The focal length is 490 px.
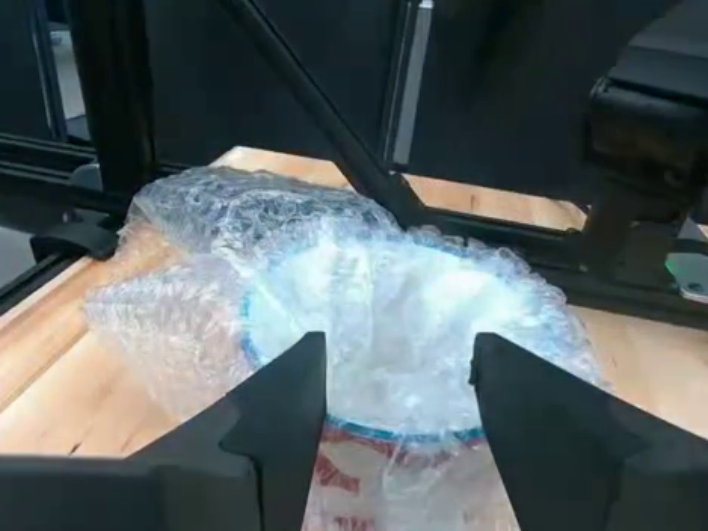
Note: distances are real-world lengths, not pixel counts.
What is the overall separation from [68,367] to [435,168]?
1024mm

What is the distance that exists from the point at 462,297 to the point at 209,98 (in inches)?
45.55

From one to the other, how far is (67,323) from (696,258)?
415 mm

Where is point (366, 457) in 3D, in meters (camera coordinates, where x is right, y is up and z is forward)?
(0.003, -0.045, 0.116)

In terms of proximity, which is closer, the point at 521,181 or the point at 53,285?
the point at 53,285

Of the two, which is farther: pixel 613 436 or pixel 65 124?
pixel 65 124

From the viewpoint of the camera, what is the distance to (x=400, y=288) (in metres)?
0.160

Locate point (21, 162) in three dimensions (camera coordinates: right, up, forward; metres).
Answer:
(-0.276, 0.086, 0.408)

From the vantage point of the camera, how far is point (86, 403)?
0.232m

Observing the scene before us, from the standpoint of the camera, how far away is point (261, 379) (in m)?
0.081

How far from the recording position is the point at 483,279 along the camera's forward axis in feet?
0.518

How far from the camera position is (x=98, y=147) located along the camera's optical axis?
13.85 inches

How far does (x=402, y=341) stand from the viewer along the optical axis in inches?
5.85

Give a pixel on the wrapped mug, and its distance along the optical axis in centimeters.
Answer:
(381, 349), 14.7 centimeters

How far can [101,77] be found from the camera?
0.325m

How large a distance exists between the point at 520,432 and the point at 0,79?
178.9 cm

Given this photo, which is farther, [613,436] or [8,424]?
[8,424]

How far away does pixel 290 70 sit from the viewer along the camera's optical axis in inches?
11.79
